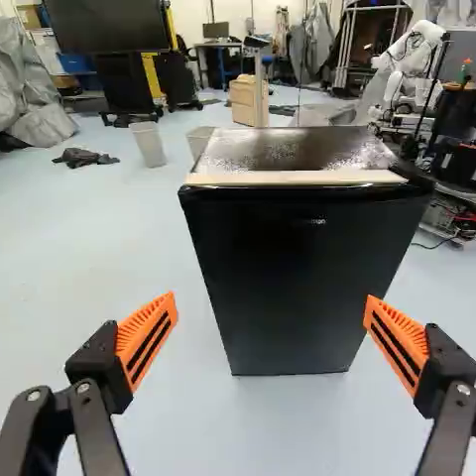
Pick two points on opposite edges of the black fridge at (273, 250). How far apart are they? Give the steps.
True size: about 46.4 cm
Endpoints: (195, 251), (406, 249)
Size in the image = sqrt((406 - 195)^2 + (251 - 249)^2) = 211 px
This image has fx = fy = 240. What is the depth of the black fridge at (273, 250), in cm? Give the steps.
Distance = focal length * true size / size in the image = 240 * 46.4 / 211 = 52.8 cm
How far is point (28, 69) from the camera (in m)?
2.864
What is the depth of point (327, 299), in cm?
63.6
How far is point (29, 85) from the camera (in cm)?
295.3
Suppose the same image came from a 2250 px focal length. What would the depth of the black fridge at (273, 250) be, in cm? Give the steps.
Distance = focal length * true size / size in the image = 2250 * 46.4 / 211 = 494.8 cm
